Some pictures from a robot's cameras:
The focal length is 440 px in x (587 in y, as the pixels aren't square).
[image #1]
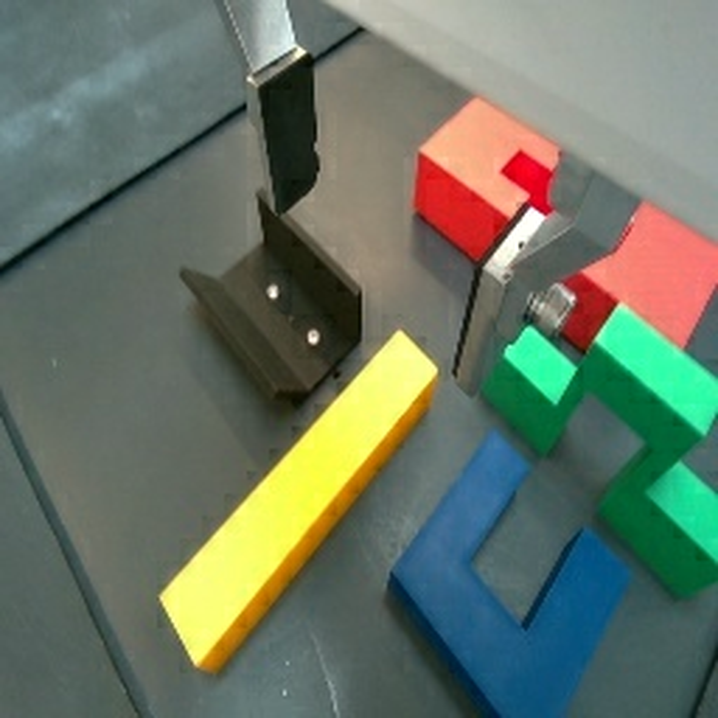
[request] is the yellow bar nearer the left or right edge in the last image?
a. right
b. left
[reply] b
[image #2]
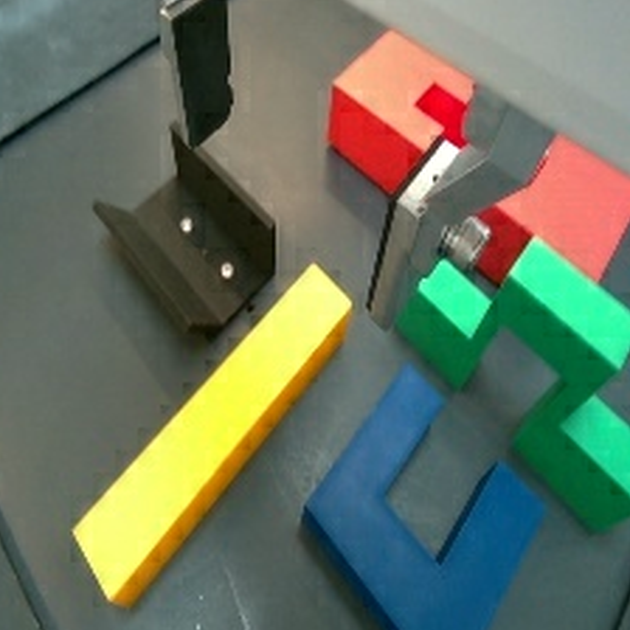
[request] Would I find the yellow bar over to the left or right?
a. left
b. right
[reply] a
